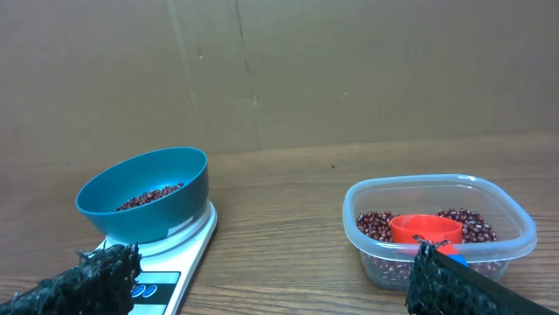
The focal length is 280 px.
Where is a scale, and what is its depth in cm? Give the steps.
Position in the image: (171, 255)
Endpoints: (139, 244), (196, 270)
Apparent span = sqrt((196 - 139)^2 + (270 - 244)^2) = 63 px
Physical span ≈ 7.6 cm
Distance = focal length * physical span / apparent span = 280 * 7.6 / 63 = 33.8 cm
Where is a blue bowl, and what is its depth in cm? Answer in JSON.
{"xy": [168, 166], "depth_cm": 45.1}
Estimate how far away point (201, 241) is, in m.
0.363
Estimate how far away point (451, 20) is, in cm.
49.0
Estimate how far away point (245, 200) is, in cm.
47.3
